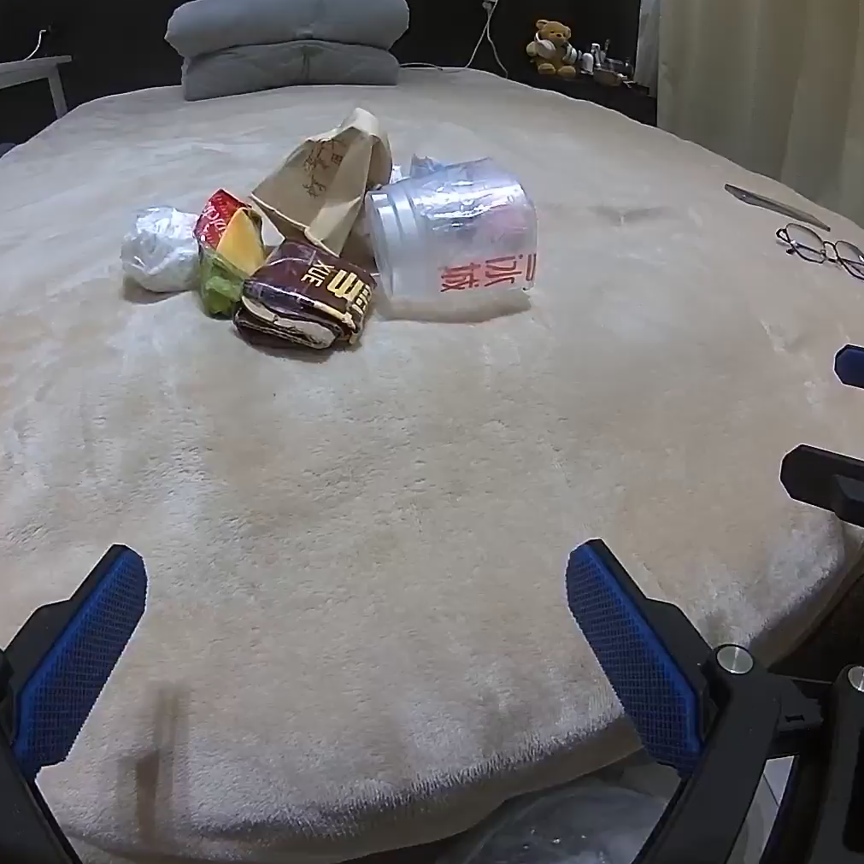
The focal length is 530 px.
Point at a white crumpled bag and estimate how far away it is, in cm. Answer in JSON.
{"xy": [161, 248], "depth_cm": 26.4}
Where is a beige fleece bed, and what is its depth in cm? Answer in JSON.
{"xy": [356, 477], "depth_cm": 19.0}
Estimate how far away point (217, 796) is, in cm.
12.1
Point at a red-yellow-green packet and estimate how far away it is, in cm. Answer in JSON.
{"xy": [232, 246], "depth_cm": 25.1}
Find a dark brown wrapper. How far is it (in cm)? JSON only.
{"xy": [305, 297], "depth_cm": 22.9}
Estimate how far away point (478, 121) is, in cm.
71.0
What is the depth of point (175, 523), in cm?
17.1
